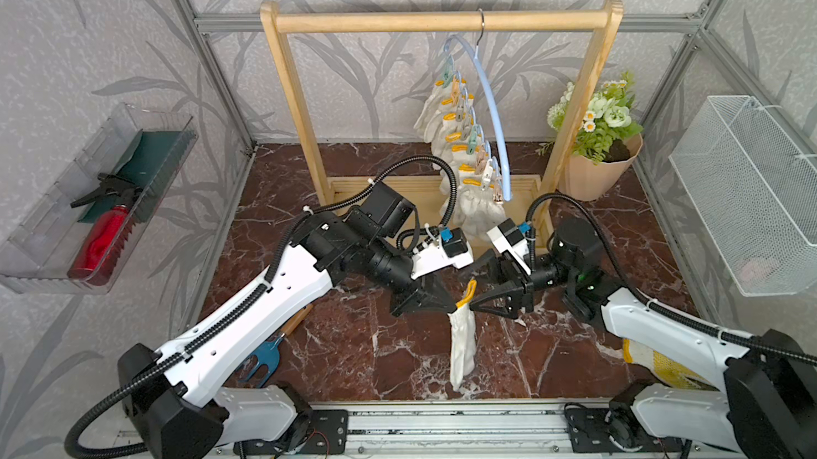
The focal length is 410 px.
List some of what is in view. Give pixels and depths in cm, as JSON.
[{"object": "potted white flower plant", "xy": [609, 139], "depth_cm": 85.8}, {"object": "red spray bottle", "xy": [106, 236], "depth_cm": 60.5}, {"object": "green cloth in tray", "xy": [149, 159], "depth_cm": 76.7}]
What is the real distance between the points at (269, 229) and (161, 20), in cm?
52.5
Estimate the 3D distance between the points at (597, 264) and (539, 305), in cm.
30.9
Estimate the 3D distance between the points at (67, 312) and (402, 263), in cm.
55.1
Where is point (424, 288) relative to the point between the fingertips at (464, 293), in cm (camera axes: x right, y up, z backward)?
-6.6, 3.6, 10.1
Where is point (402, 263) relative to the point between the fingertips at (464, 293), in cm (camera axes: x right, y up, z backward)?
-9.7, 6.5, 7.7
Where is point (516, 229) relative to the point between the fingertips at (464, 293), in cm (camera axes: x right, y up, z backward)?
7.5, 11.1, 4.6
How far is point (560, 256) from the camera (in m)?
0.645
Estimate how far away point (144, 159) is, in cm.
76.7
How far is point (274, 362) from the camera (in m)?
0.826
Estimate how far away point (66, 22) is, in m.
0.648
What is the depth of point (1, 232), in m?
0.549
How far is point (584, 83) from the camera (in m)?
0.694
